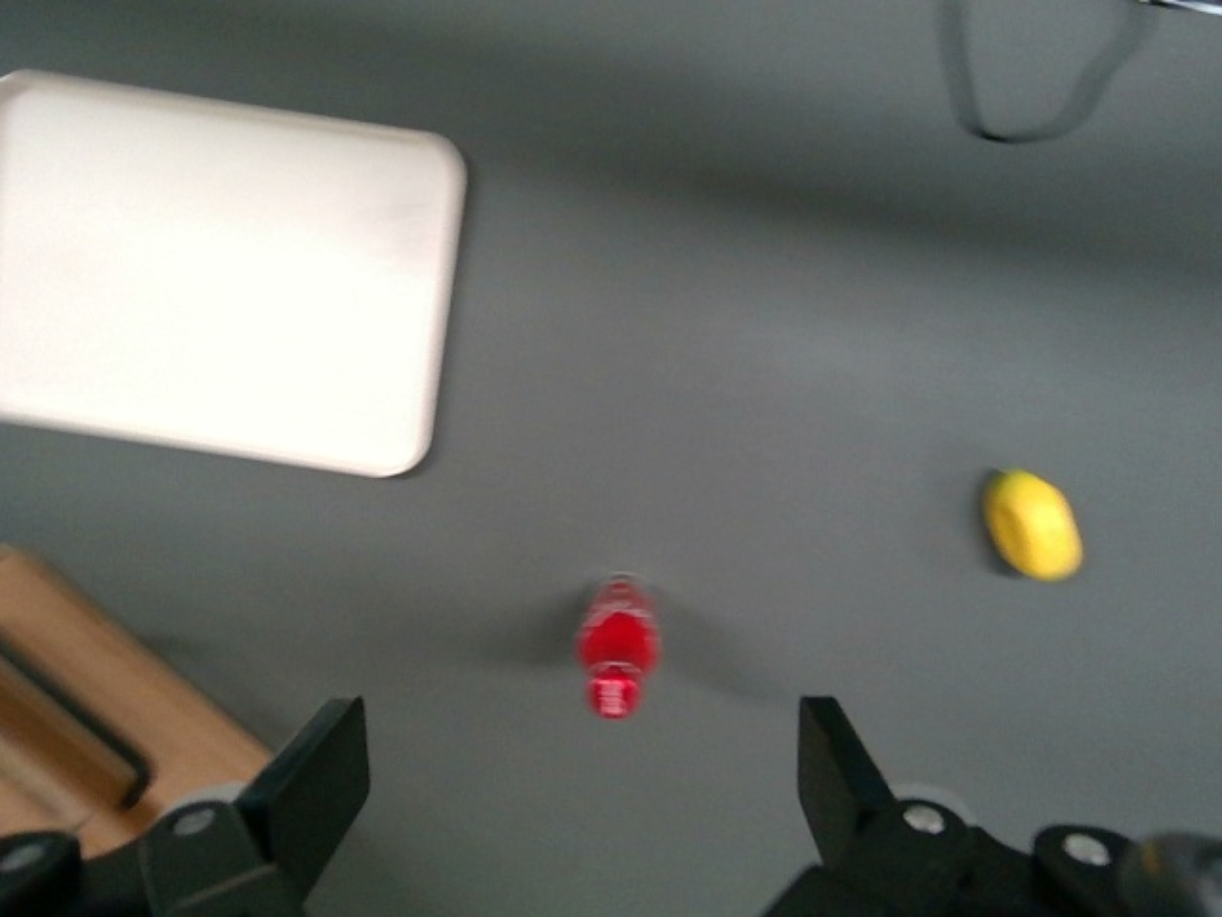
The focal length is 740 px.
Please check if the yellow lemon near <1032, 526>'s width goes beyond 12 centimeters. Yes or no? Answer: No.
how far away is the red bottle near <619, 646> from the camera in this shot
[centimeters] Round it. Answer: 46 centimeters.
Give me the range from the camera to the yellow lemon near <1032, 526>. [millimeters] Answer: 549 millimeters.
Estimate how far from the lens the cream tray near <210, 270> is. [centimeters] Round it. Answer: 59 centimeters.
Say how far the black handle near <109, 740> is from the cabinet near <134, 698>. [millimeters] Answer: 53 millimeters.
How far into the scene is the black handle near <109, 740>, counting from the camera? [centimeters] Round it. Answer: 52 centimeters.
